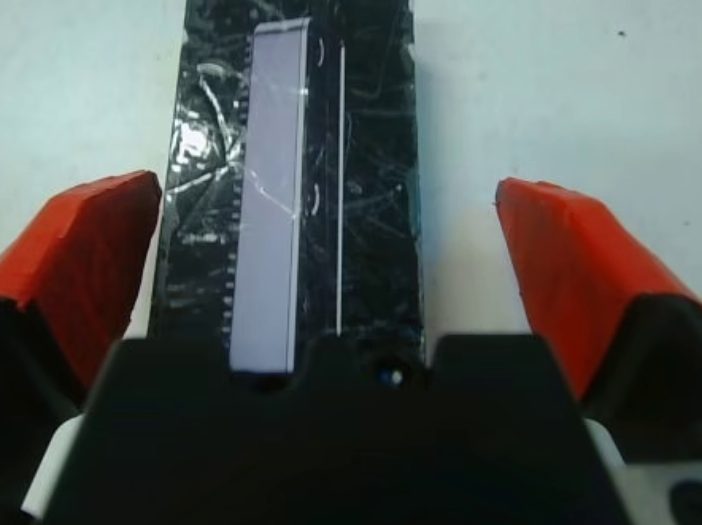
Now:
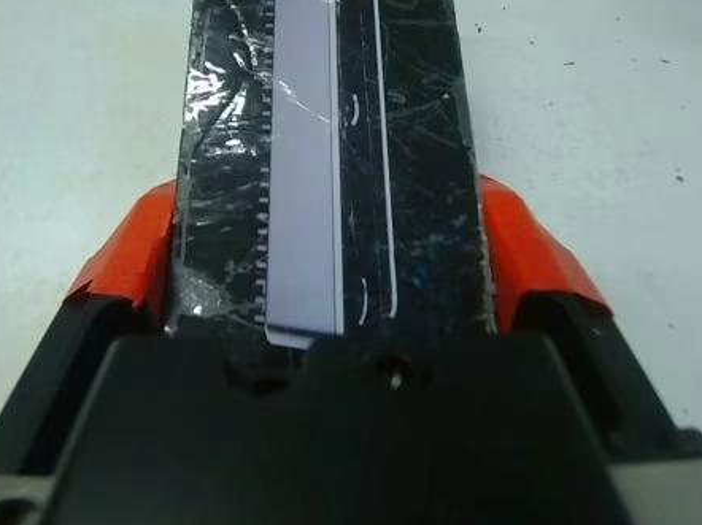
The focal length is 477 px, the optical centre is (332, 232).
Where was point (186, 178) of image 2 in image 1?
moved
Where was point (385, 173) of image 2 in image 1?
moved
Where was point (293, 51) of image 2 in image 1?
moved
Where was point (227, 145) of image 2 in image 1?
moved
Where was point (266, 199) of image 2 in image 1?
moved
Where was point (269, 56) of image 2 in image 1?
moved
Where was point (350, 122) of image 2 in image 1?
moved
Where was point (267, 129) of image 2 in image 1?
moved
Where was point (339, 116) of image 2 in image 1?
moved
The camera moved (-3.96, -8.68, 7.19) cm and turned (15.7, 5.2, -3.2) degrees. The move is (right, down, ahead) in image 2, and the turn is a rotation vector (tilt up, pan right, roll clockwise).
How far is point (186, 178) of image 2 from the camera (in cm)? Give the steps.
In image 1: it moved, so can't triangulate
Depth ≈ 10.1 cm
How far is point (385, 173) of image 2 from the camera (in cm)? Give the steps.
In image 1: it moved, so can't triangulate
Depth ≈ 10.2 cm
